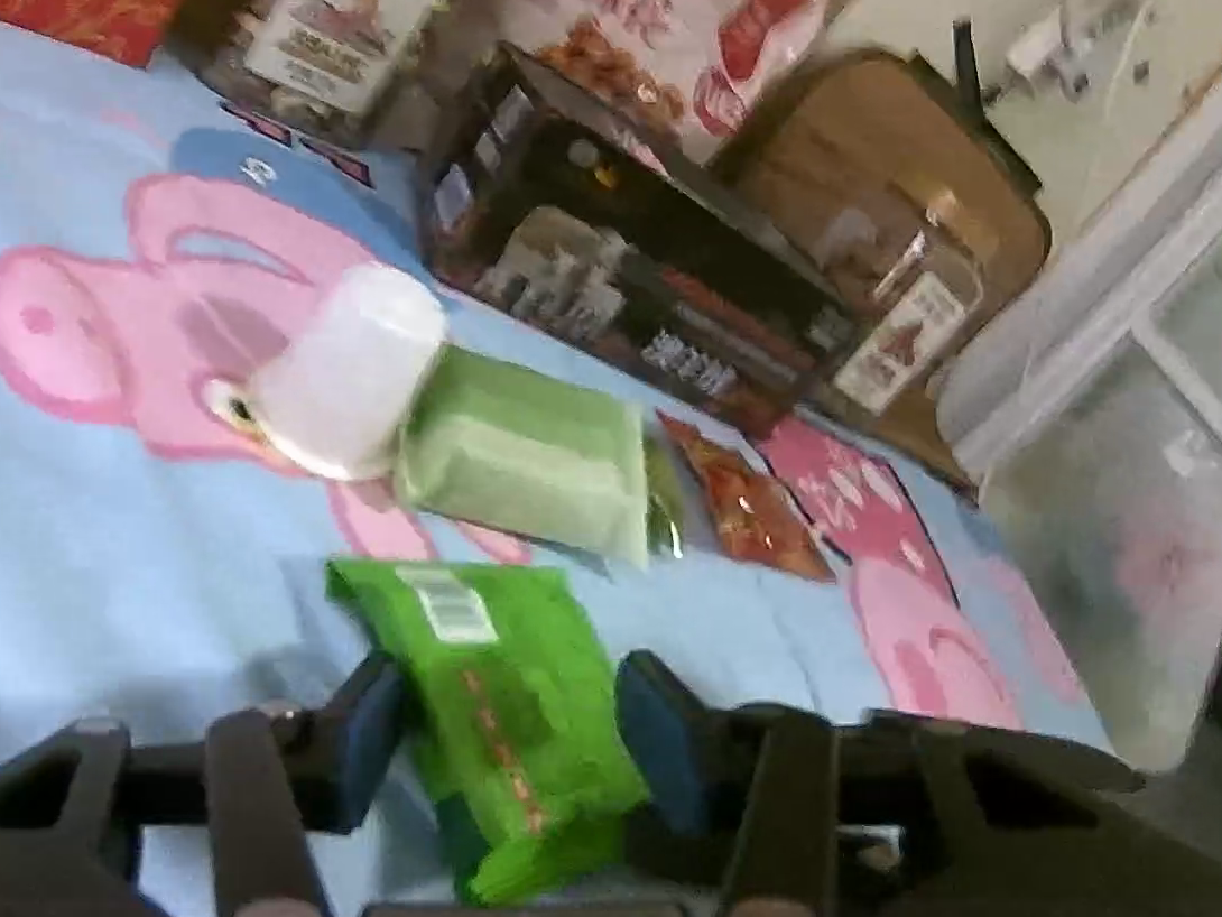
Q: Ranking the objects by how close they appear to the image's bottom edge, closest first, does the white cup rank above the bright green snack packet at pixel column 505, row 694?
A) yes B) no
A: B
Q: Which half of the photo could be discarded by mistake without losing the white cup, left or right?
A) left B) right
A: B
